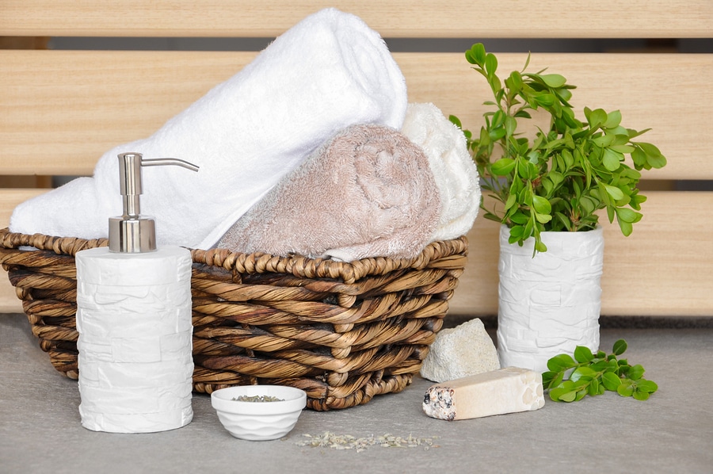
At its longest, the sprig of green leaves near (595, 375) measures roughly 8.8 centimeters.
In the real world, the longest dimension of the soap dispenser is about 18.5 centimeters.
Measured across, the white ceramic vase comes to 8.2 centimeters.
